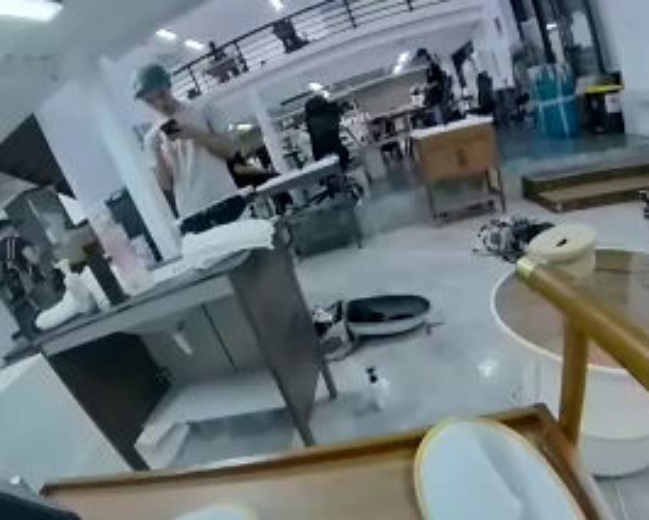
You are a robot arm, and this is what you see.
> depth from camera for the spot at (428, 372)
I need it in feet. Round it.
approximately 5 ft
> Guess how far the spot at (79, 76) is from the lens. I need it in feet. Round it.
approximately 11 ft
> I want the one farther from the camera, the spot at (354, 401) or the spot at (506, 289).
the spot at (354, 401)
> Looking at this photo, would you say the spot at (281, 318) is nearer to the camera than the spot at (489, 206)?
yep
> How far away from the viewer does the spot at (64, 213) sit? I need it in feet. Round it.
approximately 14 ft
